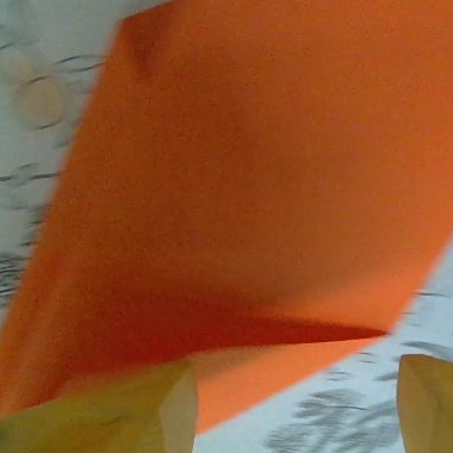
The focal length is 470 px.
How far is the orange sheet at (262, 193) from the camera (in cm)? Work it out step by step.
Real size ≈ 10.5 cm
Edges: (99, 83), (412, 294)
Size in the image = √((412 - 99)² + (294 - 83)²) = 377 px
Distance = focal length × real size / size in the image = 470 × 10.5 / 377 = 13.1 cm
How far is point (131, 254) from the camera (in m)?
0.118
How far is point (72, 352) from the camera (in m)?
0.116
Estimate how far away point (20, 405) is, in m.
0.115
